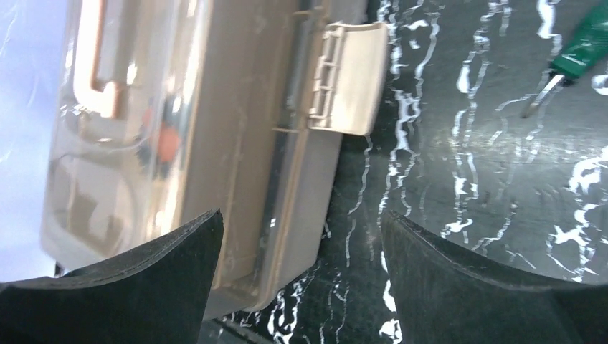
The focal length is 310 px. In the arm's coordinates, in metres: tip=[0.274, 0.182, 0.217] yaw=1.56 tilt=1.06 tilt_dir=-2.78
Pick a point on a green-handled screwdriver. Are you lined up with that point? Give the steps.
Green-handled screwdriver: at (581, 43)
Going straight down, the gripper lands at: (402, 203)
Offset right in the image ≈ 0.144 m
Offset up in the image ≈ 0.122 m
Image right, in the arm's axes = (cos(yaw), sin(yaw)) = (cos(1.56), sin(1.56)) = (0.011, 1.000)
Image up, in the arm's axes = (-sin(yaw), cos(yaw)) = (-1.000, 0.011)
Move = offset right * image right + offset up * image up = 0.144 * (0.011, 1.000) + 0.122 * (-1.000, 0.011) = (-0.120, 0.145) m
New position = tip + move = (0.274, 0.182) + (-0.120, 0.145) = (0.154, 0.327) m
Length of the move = sqrt((-0.120)^2 + 0.145^2) = 0.188 m
Lined up (within 0.02 m)? 0.188 >= 0.02, so no
